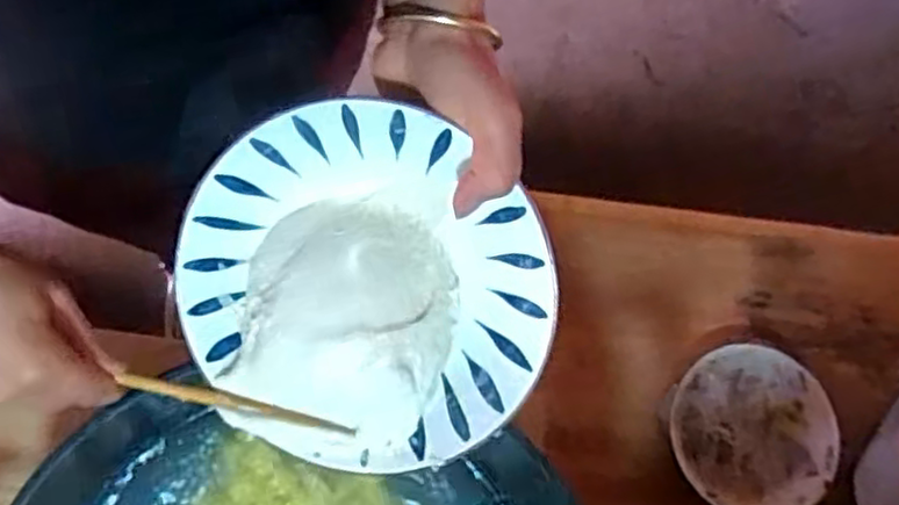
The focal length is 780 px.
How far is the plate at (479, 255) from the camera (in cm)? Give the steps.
Endpoints: (173, 286), (557, 286)
True span ≈ 20.6 cm
Apparent span = 557 - 173 = 384 px
Distance from the camera = focal length × true span / apparent span = 780 × 20.6 / 384 = 41.8 cm
